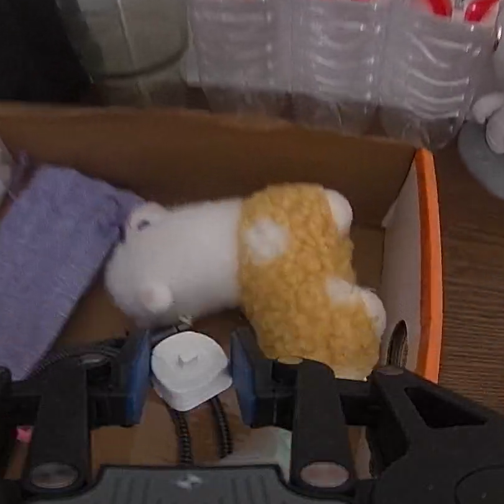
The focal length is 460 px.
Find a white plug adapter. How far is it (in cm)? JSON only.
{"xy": [190, 366], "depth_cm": 12.0}
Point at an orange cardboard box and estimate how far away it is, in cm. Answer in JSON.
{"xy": [429, 256], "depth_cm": 16.9}
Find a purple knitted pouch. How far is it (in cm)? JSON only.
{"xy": [40, 261], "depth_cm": 25.9}
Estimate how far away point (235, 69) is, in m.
0.275
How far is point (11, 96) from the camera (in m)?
0.288
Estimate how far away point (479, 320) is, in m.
0.219
